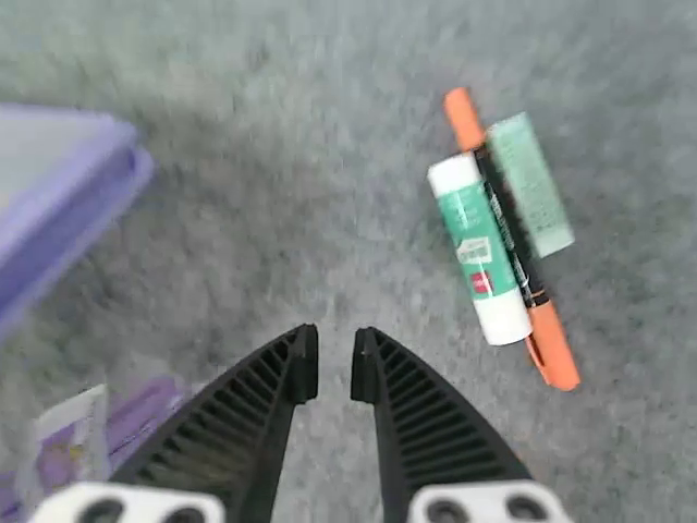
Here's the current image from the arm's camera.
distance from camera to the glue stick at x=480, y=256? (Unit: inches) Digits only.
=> 8.4
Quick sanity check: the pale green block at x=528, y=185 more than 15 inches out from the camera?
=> No
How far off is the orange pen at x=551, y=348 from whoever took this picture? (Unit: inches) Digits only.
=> 8.6
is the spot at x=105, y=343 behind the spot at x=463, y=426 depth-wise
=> Yes
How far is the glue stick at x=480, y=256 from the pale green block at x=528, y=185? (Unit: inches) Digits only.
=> 1.6
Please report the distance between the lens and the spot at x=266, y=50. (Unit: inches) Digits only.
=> 8.9
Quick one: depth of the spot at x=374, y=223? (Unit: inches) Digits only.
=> 8.9
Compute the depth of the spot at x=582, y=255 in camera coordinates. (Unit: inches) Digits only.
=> 9.0
